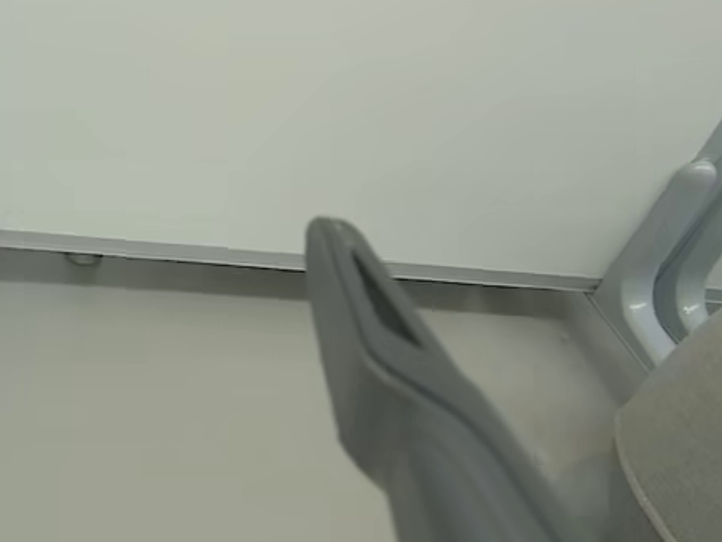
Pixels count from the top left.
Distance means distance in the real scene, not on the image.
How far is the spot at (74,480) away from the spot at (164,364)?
Looks like 15.1 centimetres.

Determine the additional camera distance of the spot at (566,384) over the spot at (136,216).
My estimate is 23.1 centimetres.

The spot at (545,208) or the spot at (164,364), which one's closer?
Should be the spot at (164,364).

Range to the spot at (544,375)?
Looks like 90.6 centimetres.

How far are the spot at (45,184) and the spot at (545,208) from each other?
It comes to 48.4 centimetres.

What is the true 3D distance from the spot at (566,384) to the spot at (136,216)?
Best guess: 49.0 centimetres.

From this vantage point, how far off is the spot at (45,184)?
About 62.2 centimetres from the camera.

